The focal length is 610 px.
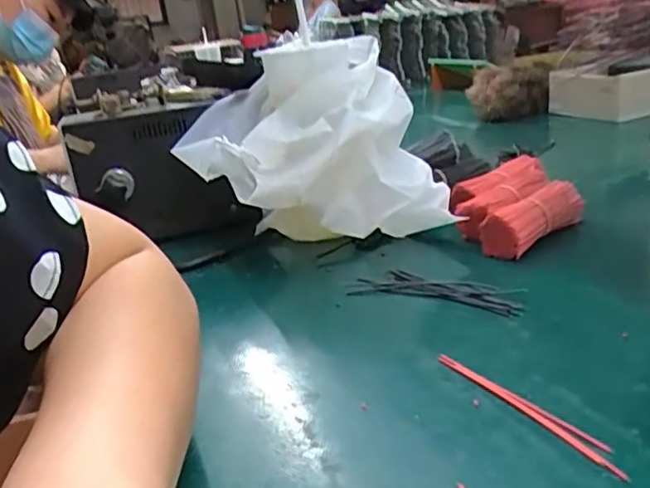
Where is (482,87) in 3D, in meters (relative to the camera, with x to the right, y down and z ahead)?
(0.257, -0.254, 0.995)

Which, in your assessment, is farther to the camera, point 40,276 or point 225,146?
point 225,146

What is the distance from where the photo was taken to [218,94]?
62.0cm

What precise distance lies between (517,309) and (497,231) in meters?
0.10

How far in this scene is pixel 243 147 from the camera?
21.04 inches

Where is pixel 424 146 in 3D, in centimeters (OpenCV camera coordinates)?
(10.9, -10.7, 67.1)

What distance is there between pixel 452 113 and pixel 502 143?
0.21m

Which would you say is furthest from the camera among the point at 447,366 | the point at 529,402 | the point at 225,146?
the point at 225,146

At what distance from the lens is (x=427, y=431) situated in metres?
0.31

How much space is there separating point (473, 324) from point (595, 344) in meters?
0.08

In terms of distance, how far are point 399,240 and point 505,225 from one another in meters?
0.11

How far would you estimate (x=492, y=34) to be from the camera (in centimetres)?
139.7

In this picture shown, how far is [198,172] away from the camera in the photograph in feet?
1.85

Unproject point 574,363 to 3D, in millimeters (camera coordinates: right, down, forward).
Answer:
(142, 68, 348)

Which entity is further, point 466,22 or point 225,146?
point 466,22

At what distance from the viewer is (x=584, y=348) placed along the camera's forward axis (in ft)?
1.17

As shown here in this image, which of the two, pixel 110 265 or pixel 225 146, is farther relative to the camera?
pixel 225 146

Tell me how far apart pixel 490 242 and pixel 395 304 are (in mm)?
112

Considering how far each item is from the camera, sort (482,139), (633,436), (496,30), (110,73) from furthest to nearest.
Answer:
(110,73) > (496,30) > (482,139) > (633,436)

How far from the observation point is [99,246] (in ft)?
0.97

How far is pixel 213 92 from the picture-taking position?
0.62m

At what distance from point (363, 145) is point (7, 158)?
12.21 inches

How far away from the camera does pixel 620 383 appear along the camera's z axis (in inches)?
12.77
